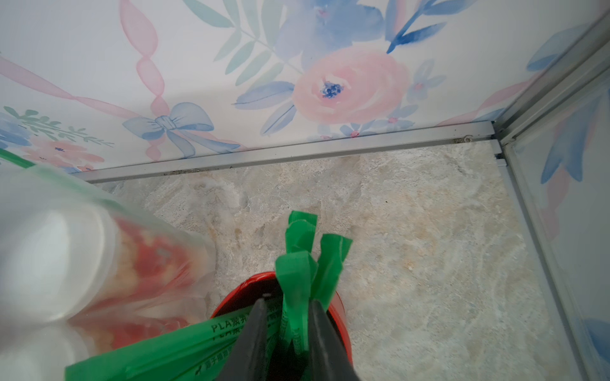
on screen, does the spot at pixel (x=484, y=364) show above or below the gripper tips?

below

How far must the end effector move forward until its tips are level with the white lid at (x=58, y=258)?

roughly 5.5 cm

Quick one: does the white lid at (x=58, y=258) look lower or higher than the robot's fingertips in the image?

higher

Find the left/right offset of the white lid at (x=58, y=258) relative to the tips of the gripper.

17.3 cm left

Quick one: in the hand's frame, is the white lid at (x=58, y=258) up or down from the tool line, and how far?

2.4 cm down

